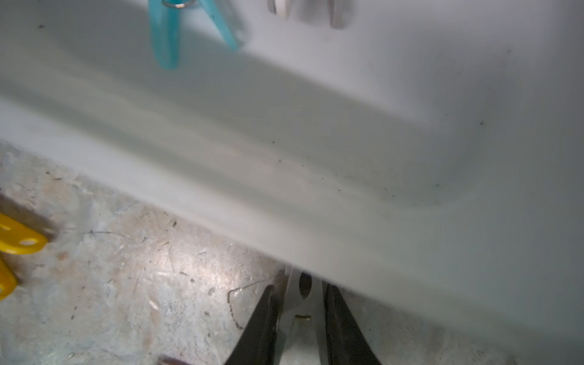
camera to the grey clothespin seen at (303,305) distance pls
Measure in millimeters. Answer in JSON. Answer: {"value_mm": 93}
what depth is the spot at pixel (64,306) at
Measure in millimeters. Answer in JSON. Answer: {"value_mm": 95}
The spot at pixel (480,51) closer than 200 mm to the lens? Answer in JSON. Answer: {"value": true}
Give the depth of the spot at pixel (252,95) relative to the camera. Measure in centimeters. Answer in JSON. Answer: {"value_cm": 9.3}
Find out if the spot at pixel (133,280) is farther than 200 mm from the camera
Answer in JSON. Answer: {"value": false}
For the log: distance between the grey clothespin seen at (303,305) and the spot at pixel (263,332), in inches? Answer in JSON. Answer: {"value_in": 1.2}
